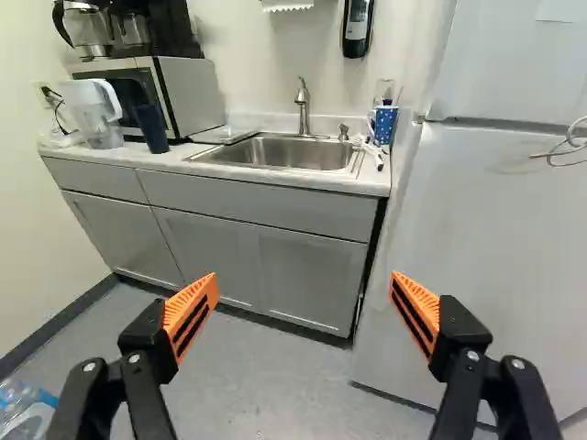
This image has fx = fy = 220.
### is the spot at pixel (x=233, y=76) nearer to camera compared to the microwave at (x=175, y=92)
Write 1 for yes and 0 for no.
0

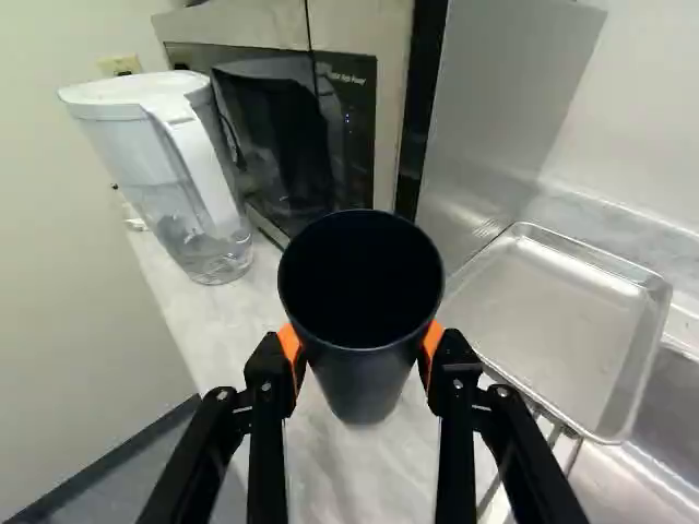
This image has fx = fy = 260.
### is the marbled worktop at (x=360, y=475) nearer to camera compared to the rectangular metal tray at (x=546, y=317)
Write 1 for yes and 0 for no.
1

